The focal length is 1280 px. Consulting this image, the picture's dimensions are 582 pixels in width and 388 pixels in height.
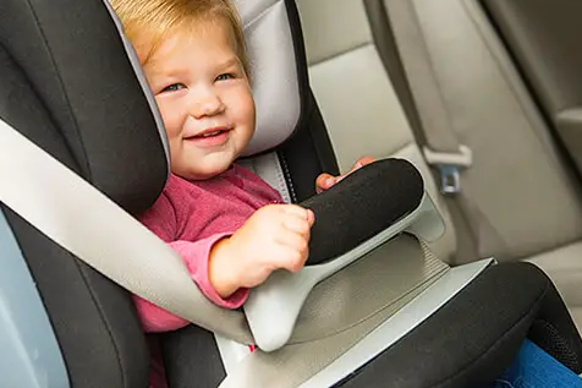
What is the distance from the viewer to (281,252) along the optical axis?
4.14ft

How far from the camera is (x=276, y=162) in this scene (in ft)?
6.03

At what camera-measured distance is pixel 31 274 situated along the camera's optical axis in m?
1.30

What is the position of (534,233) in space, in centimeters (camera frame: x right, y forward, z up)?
(51, 271, -8)

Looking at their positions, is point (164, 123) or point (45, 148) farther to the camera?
point (164, 123)

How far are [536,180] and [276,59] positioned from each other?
113 centimetres

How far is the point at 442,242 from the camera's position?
2.45 m

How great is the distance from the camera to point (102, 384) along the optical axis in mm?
1289

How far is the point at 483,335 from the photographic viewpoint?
1.35 m

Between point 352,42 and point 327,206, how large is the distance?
3.91 feet

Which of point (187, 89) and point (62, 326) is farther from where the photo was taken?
point (187, 89)

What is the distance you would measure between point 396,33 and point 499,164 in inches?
13.9

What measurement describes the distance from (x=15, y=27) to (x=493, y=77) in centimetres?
167

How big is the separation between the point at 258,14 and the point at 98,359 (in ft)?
2.21

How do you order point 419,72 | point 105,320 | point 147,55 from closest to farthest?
1. point 105,320
2. point 147,55
3. point 419,72

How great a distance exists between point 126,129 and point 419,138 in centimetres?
142

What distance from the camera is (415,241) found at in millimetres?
1581

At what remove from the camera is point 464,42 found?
9.17 feet

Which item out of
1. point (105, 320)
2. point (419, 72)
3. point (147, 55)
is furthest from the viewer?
point (419, 72)

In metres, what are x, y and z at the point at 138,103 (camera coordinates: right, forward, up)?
(-0.16, 1.32, 0.09)

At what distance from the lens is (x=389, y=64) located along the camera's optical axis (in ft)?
8.76

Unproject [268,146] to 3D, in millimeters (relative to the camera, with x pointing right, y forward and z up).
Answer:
(-31, 1778, 66)

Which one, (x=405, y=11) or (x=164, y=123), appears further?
(x=405, y=11)
